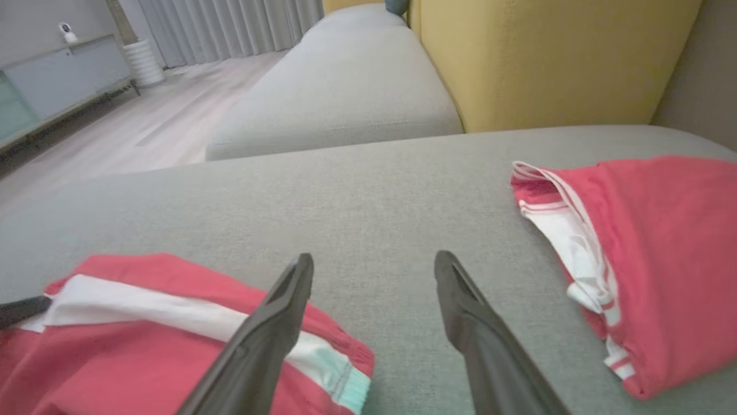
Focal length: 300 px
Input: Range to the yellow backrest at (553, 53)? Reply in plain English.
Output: Looks like 46.4cm.
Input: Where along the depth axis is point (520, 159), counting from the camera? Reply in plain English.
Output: Point (520, 159) sits about 34.7cm away.
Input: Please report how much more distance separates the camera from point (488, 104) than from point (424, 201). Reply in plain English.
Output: Point (488, 104) sits 24.9cm further back.
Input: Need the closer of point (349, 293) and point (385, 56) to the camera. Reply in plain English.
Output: Pretty sure it's point (349, 293).
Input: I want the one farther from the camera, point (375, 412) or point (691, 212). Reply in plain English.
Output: Farther: point (691, 212)
